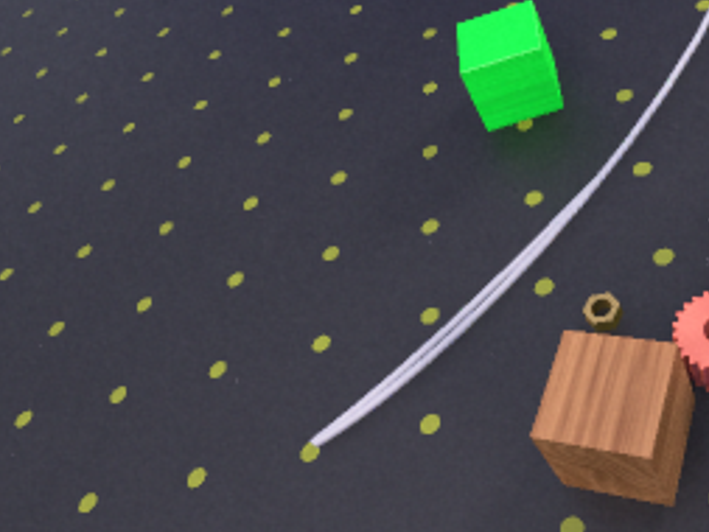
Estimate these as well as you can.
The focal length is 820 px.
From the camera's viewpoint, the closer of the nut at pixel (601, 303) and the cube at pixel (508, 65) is the nut.
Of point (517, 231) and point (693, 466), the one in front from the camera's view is point (693, 466).
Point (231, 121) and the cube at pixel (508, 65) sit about 7.8 inches from each other.
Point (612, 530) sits 10.3 inches from the camera.
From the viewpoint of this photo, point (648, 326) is 11.7 inches away.
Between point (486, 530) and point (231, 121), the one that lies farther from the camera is point (231, 121).
